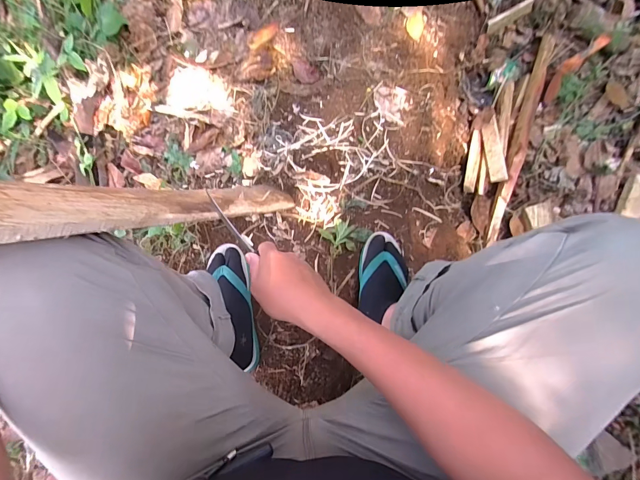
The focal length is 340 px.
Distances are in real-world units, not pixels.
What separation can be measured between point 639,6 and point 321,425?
1.52 meters

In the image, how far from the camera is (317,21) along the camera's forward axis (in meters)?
0.83

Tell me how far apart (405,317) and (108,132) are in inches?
34.39

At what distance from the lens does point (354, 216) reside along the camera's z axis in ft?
2.46

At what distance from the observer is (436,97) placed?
0.84 metres

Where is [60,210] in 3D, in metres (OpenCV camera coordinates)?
(-0.224, -0.025, 0.288)

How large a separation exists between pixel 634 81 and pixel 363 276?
1094mm

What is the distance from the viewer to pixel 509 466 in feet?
0.85

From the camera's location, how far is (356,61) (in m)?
0.82

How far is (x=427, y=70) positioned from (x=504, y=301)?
68.1cm

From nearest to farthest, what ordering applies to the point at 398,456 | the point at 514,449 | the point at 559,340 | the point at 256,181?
1. the point at 514,449
2. the point at 559,340
3. the point at 398,456
4. the point at 256,181

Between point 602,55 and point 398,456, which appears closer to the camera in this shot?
point 398,456

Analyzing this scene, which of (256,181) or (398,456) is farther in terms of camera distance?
(256,181)

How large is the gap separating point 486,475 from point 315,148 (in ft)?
2.16

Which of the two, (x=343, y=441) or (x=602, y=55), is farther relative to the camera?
(x=602, y=55)

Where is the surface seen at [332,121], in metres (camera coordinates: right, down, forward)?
(0.029, -0.280, 0.803)

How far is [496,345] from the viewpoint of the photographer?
0.34m

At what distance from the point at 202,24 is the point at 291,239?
2.043ft

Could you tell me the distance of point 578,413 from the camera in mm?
307

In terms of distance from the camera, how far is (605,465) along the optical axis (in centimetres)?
85.6

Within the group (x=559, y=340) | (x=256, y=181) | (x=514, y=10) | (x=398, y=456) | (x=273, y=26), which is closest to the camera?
(x=559, y=340)

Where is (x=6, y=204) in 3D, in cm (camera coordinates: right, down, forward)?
(-24.4, -2.7, 25.9)

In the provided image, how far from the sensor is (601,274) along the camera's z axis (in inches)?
11.90
